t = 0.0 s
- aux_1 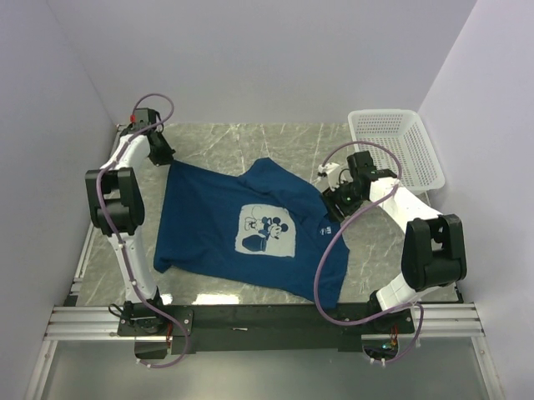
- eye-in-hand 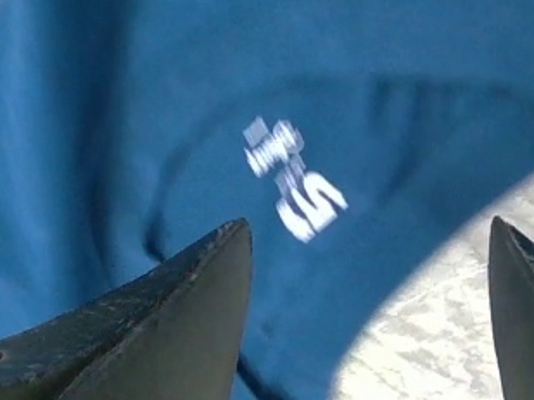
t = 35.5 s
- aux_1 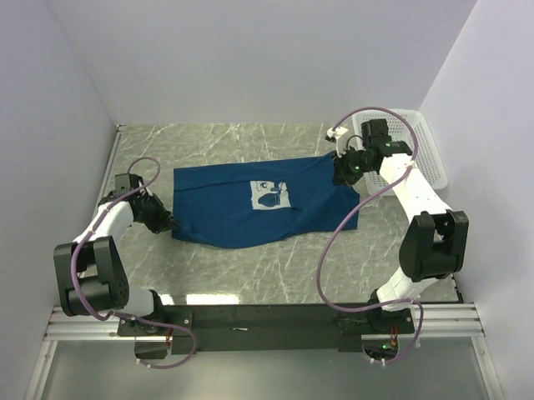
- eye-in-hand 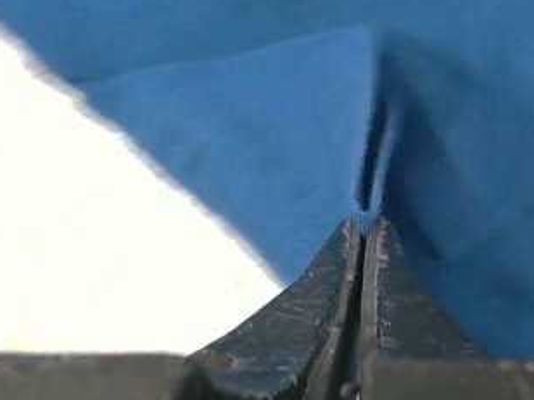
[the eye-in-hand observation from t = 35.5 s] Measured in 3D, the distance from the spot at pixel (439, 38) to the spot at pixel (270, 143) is 0.085 metres.
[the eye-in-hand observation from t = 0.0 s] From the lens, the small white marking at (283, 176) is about 0.211 metres away.
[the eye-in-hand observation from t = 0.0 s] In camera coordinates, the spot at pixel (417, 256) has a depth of 0.210 metres.
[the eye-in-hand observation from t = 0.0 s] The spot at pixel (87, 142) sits 0.223 metres from the camera.
